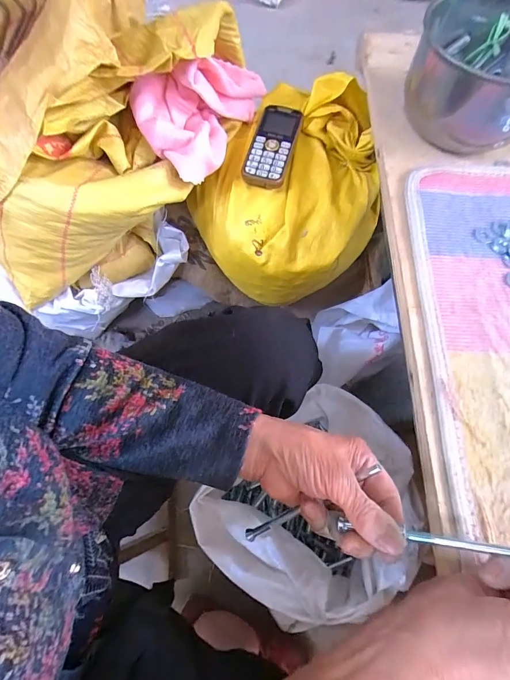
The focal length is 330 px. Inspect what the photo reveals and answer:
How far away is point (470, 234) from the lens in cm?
35.6

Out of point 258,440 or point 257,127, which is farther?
point 257,127

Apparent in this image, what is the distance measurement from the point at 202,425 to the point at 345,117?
0.482 meters

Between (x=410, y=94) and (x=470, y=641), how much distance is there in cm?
55.1

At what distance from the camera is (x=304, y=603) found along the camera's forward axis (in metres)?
0.376

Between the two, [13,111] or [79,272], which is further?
[79,272]

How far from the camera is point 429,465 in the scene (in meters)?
0.279

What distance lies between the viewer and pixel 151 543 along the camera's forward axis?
64.5cm

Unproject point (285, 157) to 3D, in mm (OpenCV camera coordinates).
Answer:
(42, -251, 459)

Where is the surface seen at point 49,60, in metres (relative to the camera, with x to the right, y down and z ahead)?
(-0.208, -0.283, 0.337)

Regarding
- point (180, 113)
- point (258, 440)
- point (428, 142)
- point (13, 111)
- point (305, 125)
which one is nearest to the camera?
point (258, 440)

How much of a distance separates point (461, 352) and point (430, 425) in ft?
0.251

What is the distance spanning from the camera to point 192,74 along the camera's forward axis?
1.305 feet

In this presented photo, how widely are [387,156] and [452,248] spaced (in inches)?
5.91

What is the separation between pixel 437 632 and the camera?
0.613 ft

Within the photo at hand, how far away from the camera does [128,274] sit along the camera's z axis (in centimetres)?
56.8

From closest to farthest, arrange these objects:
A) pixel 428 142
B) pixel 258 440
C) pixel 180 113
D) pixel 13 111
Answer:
pixel 258 440 < pixel 13 111 < pixel 428 142 < pixel 180 113

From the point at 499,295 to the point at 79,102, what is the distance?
0.500 metres

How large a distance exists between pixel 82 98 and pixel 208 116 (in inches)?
6.23

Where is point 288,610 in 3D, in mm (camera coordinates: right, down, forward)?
(38, 308, 380)

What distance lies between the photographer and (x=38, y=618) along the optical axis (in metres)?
0.209

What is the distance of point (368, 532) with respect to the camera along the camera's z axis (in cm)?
23.1

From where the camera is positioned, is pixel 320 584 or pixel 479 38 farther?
pixel 479 38
